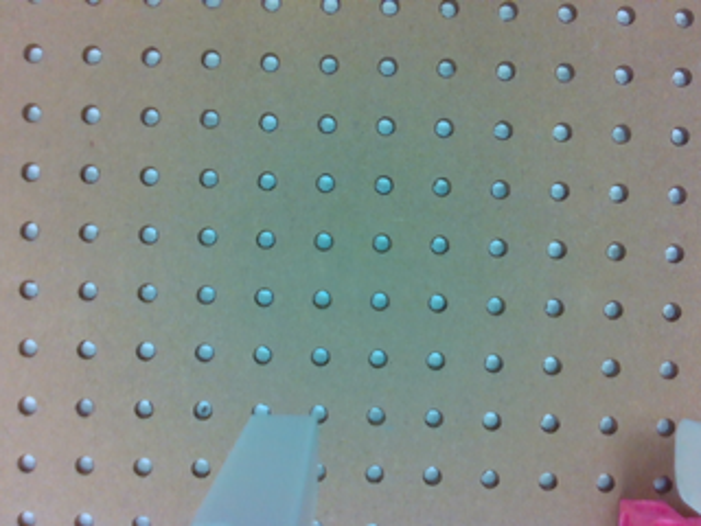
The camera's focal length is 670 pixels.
the point at (18, 23) camera distance: 29.0 centimetres
the point at (331, 428) camera distance: 29.7 centimetres
the point at (40, 408) depth (from camera): 29.7 centimetres
lens-to-point at (434, 198) distance: 29.3 centimetres
the point at (550, 213) depth from viewpoint: 29.4 centimetres
the point at (14, 44) camera depth: 29.1 centimetres
